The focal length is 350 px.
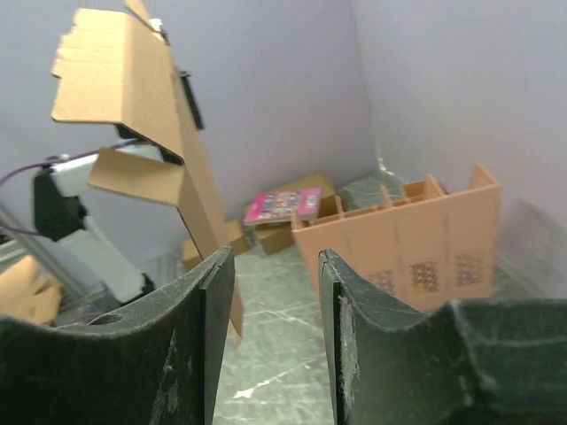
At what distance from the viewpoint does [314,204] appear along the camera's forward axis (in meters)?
0.910

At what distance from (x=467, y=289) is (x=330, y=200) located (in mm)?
404

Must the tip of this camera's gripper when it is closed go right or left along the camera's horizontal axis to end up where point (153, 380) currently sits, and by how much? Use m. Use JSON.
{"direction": "left", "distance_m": 0.021}

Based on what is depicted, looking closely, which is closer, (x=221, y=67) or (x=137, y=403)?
(x=137, y=403)

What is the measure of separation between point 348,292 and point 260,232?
33.90 inches

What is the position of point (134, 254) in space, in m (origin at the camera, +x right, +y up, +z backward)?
(-0.477, -0.136, -1.061)

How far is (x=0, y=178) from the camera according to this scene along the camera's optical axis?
0.836 meters

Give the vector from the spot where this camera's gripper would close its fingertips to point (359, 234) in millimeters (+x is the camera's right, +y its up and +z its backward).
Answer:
(116, -23, -423)

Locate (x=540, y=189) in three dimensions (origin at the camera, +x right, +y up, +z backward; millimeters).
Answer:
(422, 34, -581)

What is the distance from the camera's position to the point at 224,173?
1012 millimetres

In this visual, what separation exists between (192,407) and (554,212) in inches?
26.58

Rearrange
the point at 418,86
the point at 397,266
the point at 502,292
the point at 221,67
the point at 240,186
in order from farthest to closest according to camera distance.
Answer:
1. the point at 240,186
2. the point at 221,67
3. the point at 418,86
4. the point at 502,292
5. the point at 397,266

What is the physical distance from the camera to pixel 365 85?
1.011 meters

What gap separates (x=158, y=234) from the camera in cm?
105.2

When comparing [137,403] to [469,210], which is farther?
[469,210]

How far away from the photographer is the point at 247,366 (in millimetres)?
709

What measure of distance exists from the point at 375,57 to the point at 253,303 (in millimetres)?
698

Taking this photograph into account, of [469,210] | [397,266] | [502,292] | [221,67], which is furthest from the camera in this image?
[221,67]

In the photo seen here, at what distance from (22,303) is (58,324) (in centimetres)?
17.1

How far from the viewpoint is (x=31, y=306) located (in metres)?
0.991

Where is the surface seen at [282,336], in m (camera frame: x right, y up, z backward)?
(-0.017, -0.269, -0.743)

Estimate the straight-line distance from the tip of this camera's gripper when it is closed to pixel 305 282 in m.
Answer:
0.715

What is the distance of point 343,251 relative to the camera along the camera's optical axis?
1.950 ft

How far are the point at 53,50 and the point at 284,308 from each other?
2.510 ft

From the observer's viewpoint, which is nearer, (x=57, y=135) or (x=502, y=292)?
(x=502, y=292)

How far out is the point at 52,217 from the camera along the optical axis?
607 mm

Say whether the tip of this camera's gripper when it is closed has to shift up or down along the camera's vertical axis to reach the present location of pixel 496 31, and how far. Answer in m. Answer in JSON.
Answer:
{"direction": "up", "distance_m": 0.298}
